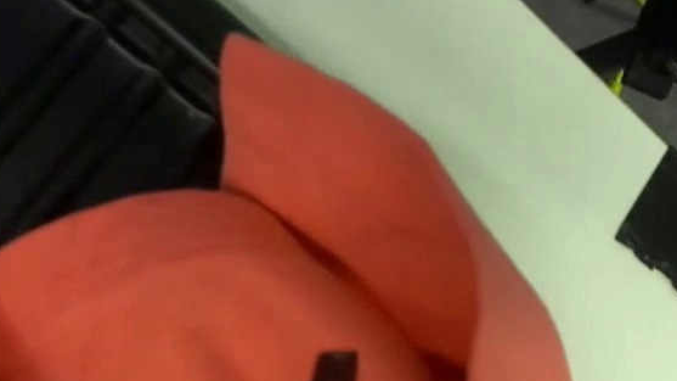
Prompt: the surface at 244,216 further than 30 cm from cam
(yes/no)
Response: no

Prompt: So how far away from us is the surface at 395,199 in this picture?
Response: 19.7 cm

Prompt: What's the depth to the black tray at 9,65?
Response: 21.3 cm

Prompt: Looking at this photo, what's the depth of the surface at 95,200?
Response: 21.6 cm

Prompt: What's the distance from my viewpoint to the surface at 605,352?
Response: 25.5 cm

